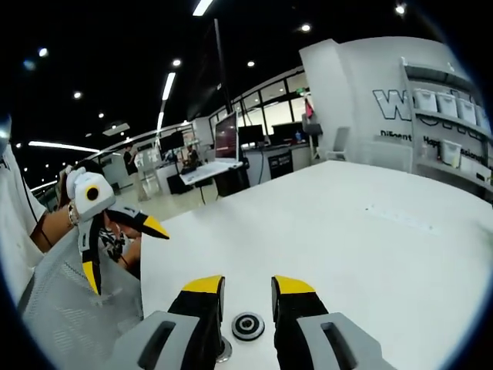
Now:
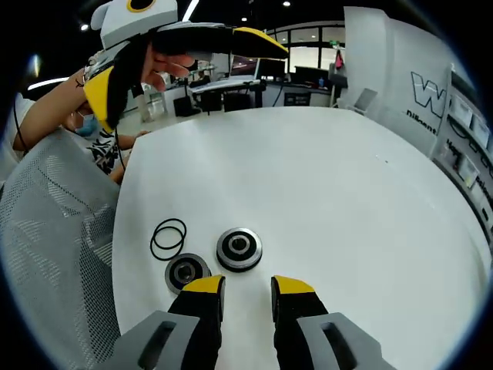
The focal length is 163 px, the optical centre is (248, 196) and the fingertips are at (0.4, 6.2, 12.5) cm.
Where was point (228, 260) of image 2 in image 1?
[240, 334]
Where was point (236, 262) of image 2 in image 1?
[246, 335]
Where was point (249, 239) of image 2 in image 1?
[254, 319]
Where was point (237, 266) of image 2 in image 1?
[247, 337]
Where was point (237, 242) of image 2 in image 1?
[245, 322]
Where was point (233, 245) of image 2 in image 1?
[242, 325]
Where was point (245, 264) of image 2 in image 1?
[253, 335]
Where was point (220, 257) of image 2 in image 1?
[235, 333]
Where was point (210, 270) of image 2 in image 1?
[229, 342]
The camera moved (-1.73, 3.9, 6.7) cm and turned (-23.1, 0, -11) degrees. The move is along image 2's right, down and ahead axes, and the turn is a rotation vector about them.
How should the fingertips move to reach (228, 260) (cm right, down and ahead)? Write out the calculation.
In image 1: (240, 334)
Lens distortion: too large to triangulate
Estimated depth ≈ 13.4 cm
Right of the camera ≈ -1.8 cm
Down from the camera ≈ 5.6 cm
Offset = (right, down, depth) - fingertips = (-1.8, 5.6, 13.4) - (0.4, 6.2, 12.5) = (-2.2, -0.6, 0.9) cm
Is that point where the fingertips would close? maybe
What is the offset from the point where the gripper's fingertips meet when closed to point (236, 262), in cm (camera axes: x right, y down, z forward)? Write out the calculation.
In image 1: (246, 335)
Lens distortion: too large to triangulate
Estimated depth ≈ 13.3 cm
Right of the camera ≈ -1.0 cm
Down from the camera ≈ 5.7 cm
Offset = (right, down, depth) - fingertips = (-1.0, 5.7, 13.3) - (0.4, 6.2, 12.5) = (-1.4, -0.5, 0.8) cm
Is that point where the fingertips would close? maybe
